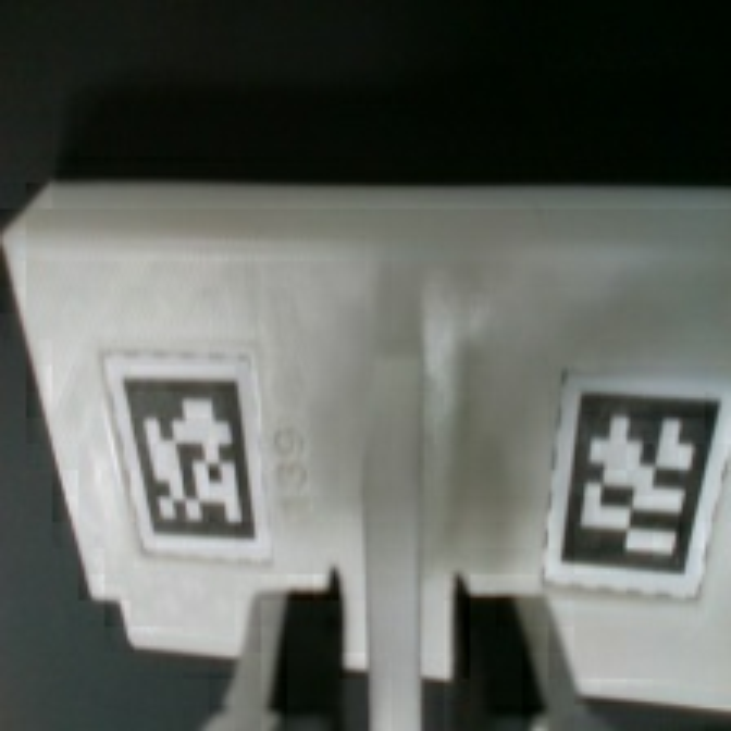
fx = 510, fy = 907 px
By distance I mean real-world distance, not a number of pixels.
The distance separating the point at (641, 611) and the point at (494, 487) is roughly 27 millimeters.
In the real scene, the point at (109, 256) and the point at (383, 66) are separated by 45 millimeters, point to point.
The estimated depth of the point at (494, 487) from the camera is 77 millimeters.
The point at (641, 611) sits 81 millimeters from the camera.
